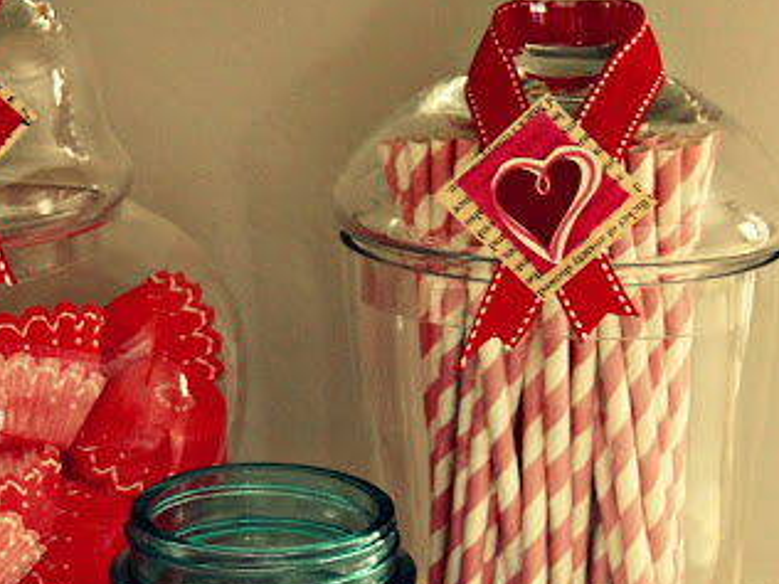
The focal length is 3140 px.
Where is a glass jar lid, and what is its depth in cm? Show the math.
Location: (563, 70)
Endpoints: (405, 104), (770, 158)
Apparent span = sqrt((770 - 405)^2 + (158 - 104)^2) = 369 px
True span: about 10.0 cm
Distance from the camera = focal length * true span / apparent span = 3140 * 10.0 / 369 = 85.1 cm
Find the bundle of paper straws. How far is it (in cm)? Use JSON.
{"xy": [560, 508], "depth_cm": 85.0}
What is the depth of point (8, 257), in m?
0.85
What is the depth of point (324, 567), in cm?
79.1
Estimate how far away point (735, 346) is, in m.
0.86
